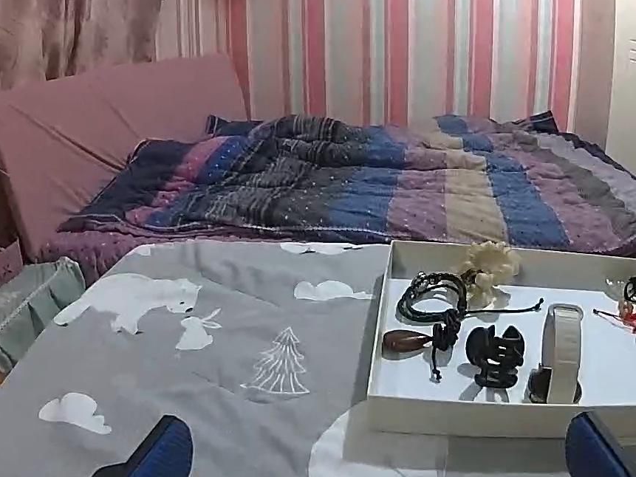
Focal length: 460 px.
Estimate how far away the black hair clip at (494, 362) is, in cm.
34.7
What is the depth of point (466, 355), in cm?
33.7
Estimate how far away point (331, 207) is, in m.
1.270
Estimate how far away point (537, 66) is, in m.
2.500
